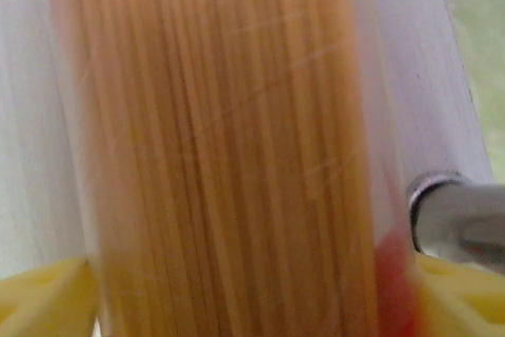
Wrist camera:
> Hey, is the inner red pack at pixel (x=239, y=163) within 10 mm of your fingertips right now?
No
